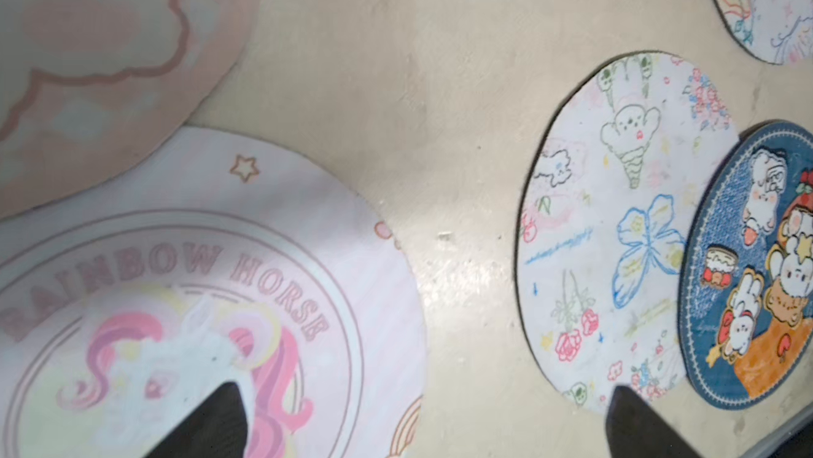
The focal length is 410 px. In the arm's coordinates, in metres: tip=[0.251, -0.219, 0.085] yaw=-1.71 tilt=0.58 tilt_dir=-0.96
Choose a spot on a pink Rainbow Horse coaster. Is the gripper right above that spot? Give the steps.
Pink Rainbow Horse coaster: at (72, 321)
Going straight down, the gripper lands at: (364, 302)
Offset right in the picture: about -0.087 m
Offset up in the picture: about 0.009 m (as if seen from straight overhead; perspective puts the point's pixel below the landing spot)
Picture right, in the arm's axes = (cos(yaw), sin(yaw)) = (cos(-1.71), sin(-1.71)) = (-0.139, -0.990)
Picture up, in the arm's axes = (-sin(yaw), cos(yaw)) = (0.990, -0.139)
Move = offset right * picture right + offset up * picture up = -0.087 * (-0.139, -0.990) + 0.009 * (0.990, -0.139) = (0.021, 0.085) m
Target = tip + move = (0.251, -0.219) + (0.021, 0.085) = (0.272, -0.134) m
Length of the move = sqrt(0.021^2 + 0.085^2) = 0.088 m
Lined up (within 0.02 m)? 0.088 >= 0.02, so no
